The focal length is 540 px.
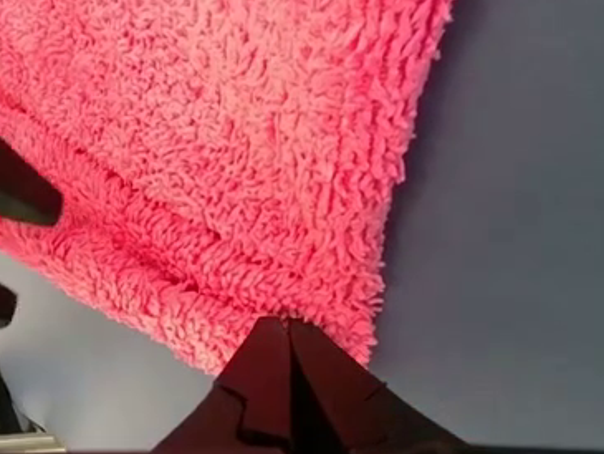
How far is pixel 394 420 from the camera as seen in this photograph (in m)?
0.066

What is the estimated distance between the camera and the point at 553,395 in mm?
105

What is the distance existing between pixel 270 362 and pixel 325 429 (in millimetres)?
15

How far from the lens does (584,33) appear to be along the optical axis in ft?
0.275

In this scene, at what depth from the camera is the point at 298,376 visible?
83 mm

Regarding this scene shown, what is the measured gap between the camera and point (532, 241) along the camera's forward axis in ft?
0.323

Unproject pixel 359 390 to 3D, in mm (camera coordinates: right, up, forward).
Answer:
(8, -22, 73)

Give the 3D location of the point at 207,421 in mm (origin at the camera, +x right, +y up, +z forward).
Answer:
(-11, -23, 62)

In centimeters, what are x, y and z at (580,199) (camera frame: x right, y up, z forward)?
(4.4, 0.4, 9.2)

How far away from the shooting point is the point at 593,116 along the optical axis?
0.285 ft

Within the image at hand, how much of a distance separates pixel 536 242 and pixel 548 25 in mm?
35

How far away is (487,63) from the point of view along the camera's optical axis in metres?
0.093

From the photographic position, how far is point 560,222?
95mm

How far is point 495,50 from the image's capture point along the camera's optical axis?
0.300ft
